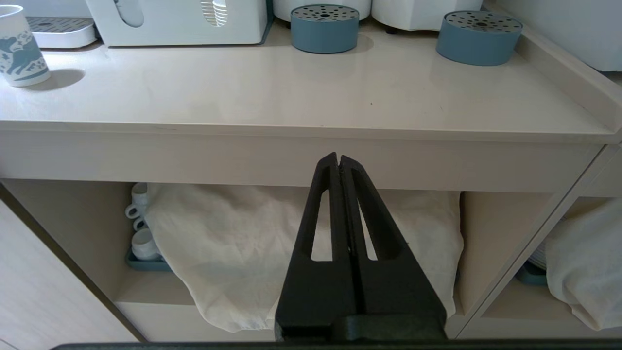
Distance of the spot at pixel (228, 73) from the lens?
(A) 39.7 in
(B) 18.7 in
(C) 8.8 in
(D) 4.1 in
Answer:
(B) 18.7 in
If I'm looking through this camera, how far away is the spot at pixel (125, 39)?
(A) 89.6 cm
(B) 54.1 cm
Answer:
(B) 54.1 cm
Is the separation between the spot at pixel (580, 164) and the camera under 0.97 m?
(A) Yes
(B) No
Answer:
(A) Yes
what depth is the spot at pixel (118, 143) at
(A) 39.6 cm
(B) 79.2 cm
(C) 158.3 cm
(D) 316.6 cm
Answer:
(A) 39.6 cm
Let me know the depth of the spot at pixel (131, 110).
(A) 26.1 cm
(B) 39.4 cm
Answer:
(B) 39.4 cm
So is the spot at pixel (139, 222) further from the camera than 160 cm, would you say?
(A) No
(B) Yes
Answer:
(A) No
